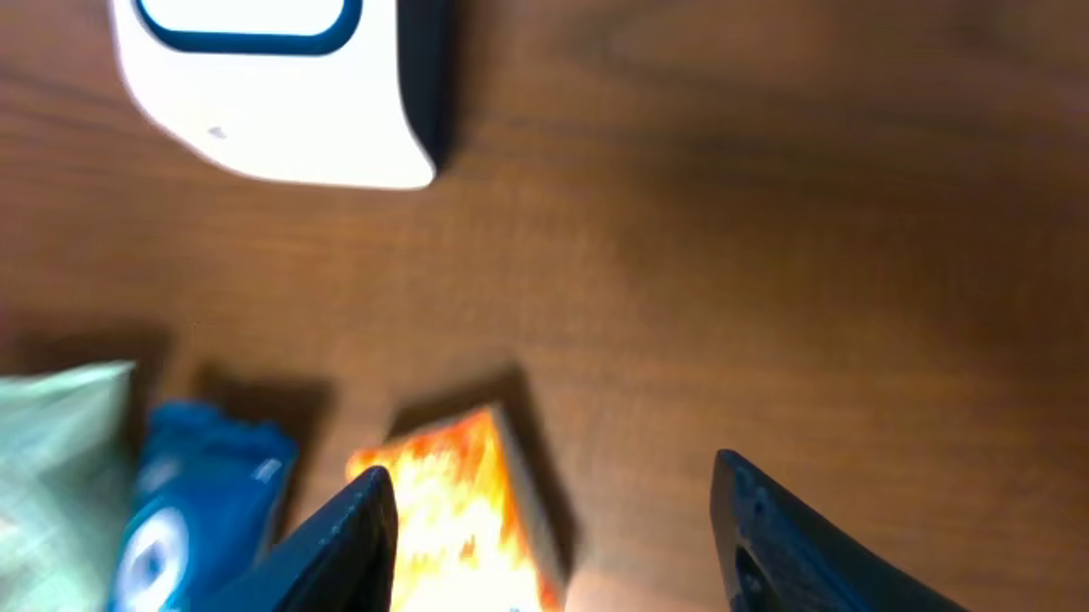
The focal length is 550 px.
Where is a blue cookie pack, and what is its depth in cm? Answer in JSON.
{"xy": [216, 461], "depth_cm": 19.6}
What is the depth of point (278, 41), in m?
0.15
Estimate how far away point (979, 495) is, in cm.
18.2
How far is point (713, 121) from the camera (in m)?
0.20
